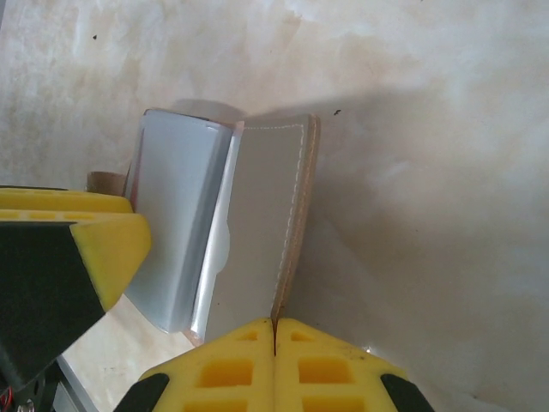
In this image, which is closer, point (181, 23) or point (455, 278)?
point (455, 278)

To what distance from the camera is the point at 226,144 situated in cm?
14.4

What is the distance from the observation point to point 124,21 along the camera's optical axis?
9.07 inches

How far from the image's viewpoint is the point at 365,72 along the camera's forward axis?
121 mm

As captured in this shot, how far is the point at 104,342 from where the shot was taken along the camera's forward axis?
0.692 feet

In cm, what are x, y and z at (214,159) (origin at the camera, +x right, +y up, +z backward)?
(-2.5, 2.1, -14.3)

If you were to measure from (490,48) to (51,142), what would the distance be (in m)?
0.321

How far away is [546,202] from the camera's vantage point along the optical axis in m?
0.087

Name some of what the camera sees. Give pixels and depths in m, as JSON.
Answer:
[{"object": "sleeves", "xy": [176, 215], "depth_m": 0.153}]

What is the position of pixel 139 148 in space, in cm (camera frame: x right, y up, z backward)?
(-7.2, 3.3, -18.0)

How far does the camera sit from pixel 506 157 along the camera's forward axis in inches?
3.68

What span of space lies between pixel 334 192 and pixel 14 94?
0.406 metres

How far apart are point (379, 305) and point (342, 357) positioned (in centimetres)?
4.6

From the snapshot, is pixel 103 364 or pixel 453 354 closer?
pixel 453 354

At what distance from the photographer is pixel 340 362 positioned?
0.228ft

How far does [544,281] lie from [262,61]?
5.14 inches

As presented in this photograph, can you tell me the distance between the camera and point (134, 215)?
0.469ft

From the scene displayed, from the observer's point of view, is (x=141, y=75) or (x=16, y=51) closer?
(x=141, y=75)
